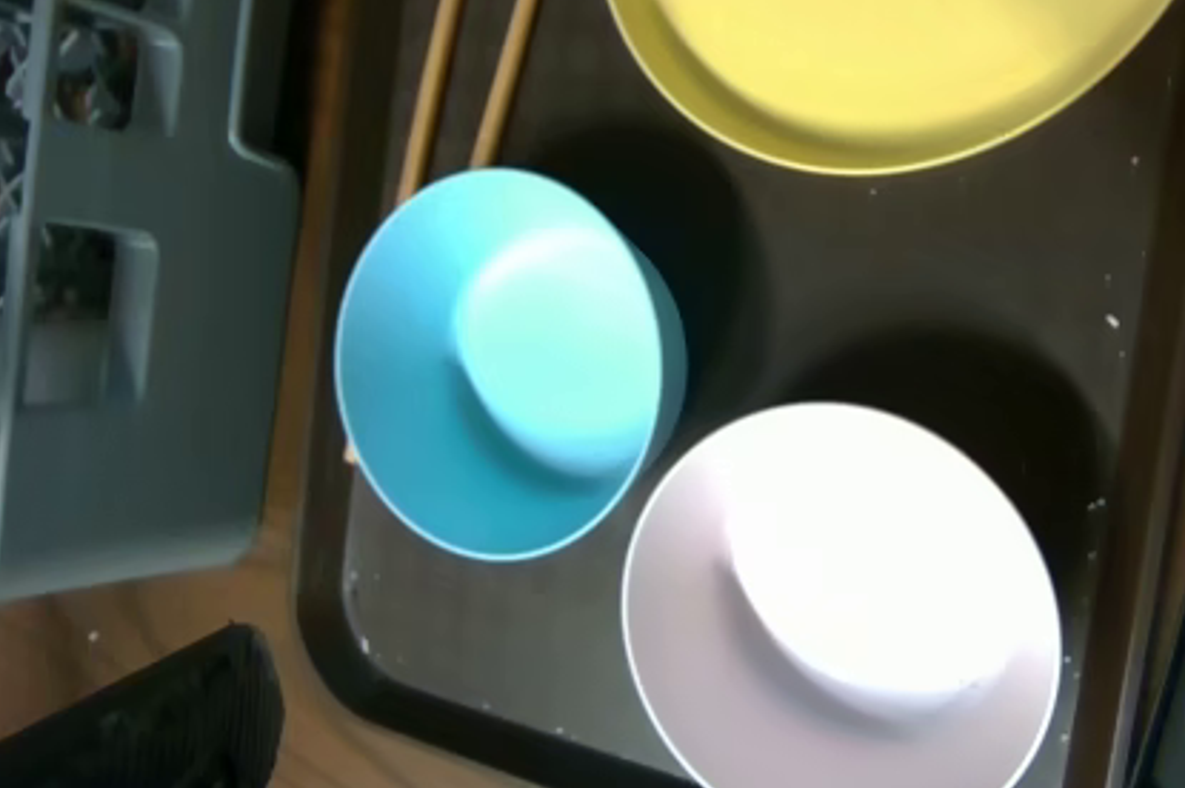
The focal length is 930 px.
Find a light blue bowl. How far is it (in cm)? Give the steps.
Position in the image: (512, 346)
Edge pixels: (371, 236), (623, 489)
Apparent size = sqrt((623 - 371)^2 + (489 - 236)^2) = 357 px
Physical size: about 11.5 cm
Distance from the camera = focal length * physical size / apparent size = 930 * 11.5 / 357 = 30.0 cm
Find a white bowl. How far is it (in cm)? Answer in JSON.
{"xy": [840, 618], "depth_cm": 28.7}
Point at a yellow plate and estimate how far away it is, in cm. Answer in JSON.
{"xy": [875, 9], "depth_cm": 28.2}
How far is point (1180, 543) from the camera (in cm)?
25.3
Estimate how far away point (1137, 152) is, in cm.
25.7
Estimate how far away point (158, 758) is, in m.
0.08
